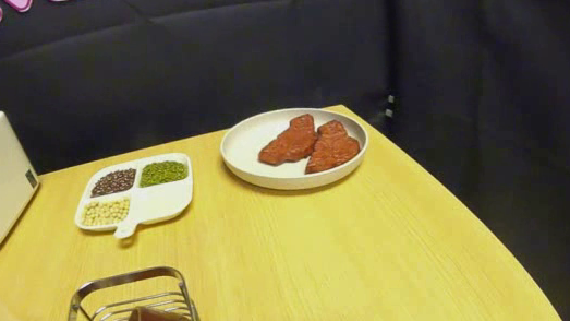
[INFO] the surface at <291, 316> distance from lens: 24.7 centimetres
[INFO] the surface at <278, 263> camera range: 30.0 centimetres
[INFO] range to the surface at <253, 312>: 25.3 centimetres
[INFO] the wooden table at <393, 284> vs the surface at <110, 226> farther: the surface at <110, 226>
